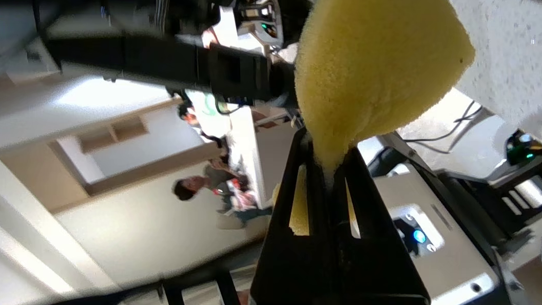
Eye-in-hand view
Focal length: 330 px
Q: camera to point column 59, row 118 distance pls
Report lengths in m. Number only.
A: 2.81
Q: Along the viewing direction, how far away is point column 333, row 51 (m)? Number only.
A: 0.09
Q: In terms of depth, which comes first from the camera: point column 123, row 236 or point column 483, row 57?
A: point column 483, row 57
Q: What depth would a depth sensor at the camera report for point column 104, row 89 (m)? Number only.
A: 2.81
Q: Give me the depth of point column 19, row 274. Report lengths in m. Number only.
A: 3.10
